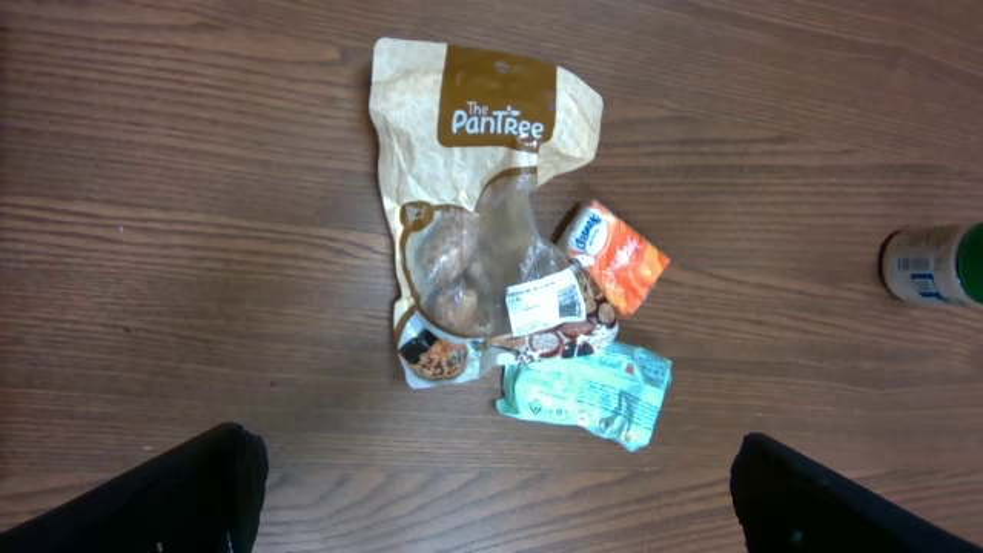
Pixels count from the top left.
Q: Which way in the image would the small bottle @ (930, 263) need to slide to cover the orange packet @ (625, 263), right or left?
A: left
Q: If the robot turned its wrist camera as little as possible so that the small bottle @ (930, 263) just slipped out of view, would it turn left or right?
A: left
Q: With y measured upward from the image's bottom edge, which of the small bottle @ (930, 263) or the light-green packet @ (599, 392) comes first when sorting by y descending?
A: the small bottle
